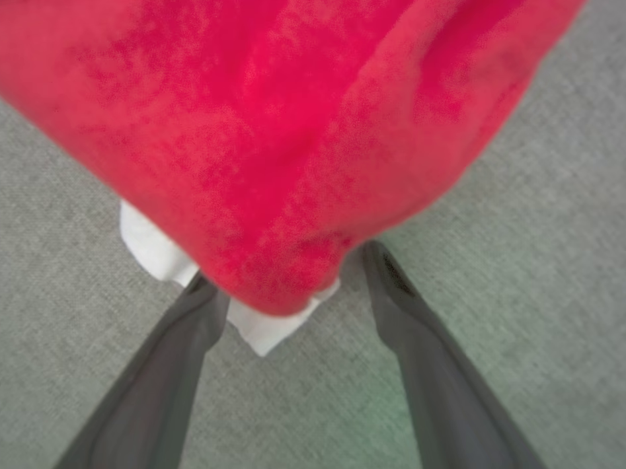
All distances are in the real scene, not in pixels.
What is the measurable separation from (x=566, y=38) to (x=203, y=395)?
15.4cm

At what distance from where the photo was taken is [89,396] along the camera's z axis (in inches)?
3.95

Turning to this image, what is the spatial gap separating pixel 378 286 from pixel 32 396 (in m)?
0.121

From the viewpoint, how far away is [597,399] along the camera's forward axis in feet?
0.340

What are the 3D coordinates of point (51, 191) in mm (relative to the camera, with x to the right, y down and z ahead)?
(-80, -13, 93)

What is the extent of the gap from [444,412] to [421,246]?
1.82 inches

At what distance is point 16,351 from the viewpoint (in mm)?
99

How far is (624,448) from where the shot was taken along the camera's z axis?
106 mm

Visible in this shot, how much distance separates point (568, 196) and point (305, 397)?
0.328ft

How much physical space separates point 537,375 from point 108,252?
0.139 m

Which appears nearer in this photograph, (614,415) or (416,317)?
(416,317)

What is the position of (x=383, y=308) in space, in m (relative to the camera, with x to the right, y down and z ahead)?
(0.018, 0.020, 0.086)

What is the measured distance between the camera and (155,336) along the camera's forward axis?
7.2cm

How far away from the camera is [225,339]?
0.099 m

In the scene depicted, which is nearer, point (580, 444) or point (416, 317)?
point (416, 317)

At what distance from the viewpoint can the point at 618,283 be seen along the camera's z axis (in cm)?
10.0

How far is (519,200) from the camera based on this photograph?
0.315ft

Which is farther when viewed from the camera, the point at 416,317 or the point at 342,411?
the point at 342,411

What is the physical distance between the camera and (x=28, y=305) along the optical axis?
0.097 meters

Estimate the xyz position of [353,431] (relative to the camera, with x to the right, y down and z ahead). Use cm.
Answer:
(1.3, 6.2, 10.2)

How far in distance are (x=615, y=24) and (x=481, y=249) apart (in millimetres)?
80
